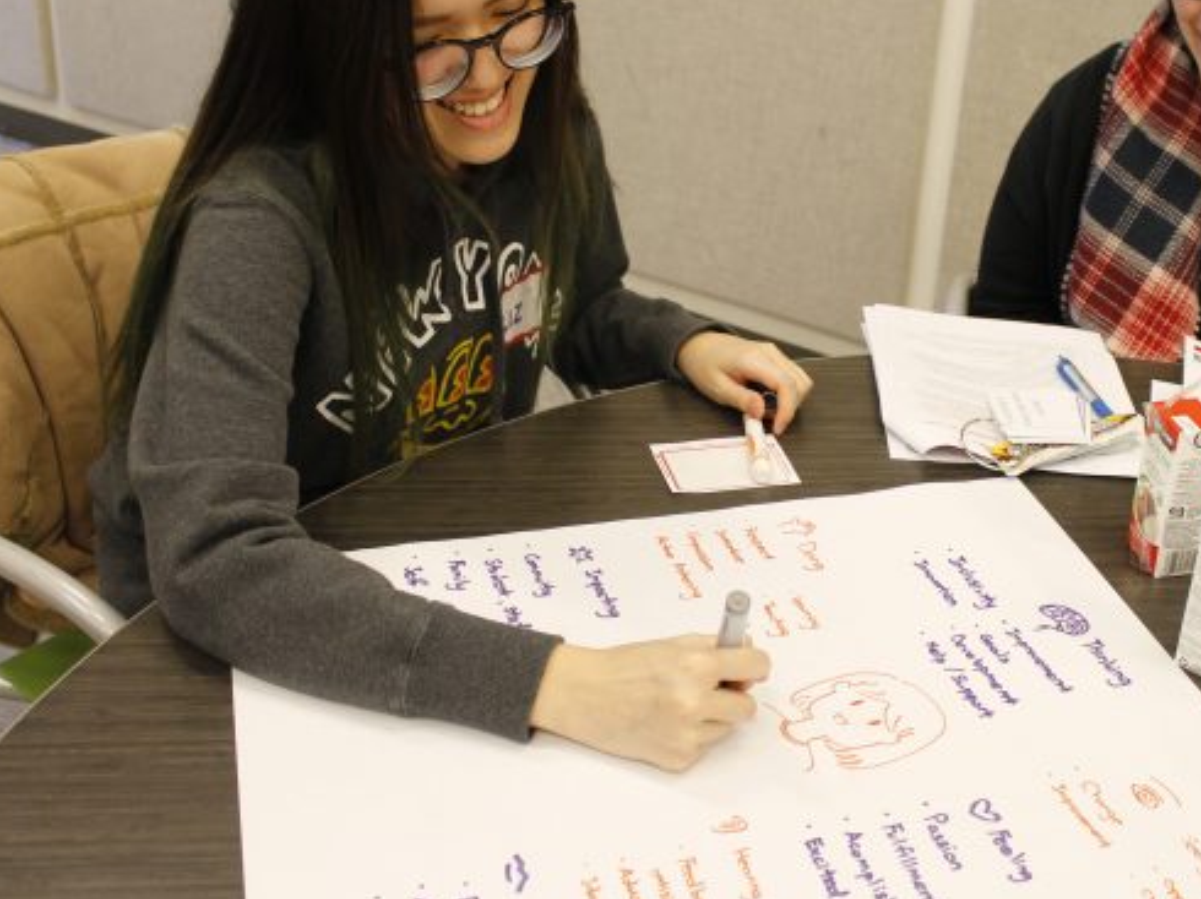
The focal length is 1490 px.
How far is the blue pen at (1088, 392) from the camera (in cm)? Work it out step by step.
Edges: (1057, 357), (1110, 420)
Real size across the view ~ 7.4 cm
Size in pixels = sqrt((1110 - 1057)**2 + (420 - 357)**2) = 82 px
Distance = focal length * real size / size in pixels = 1490 * 7.4 / 82 = 134.5 cm
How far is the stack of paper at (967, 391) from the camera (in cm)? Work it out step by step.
Edges: (874, 384), (1139, 417)
Real size across the view ~ 23.4 cm
Size in pixels = sqrt((1139 - 874)**2 + (417 - 384)**2) = 267 px
Distance = focal length * real size / size in pixels = 1490 * 23.4 / 267 = 130.6 cm
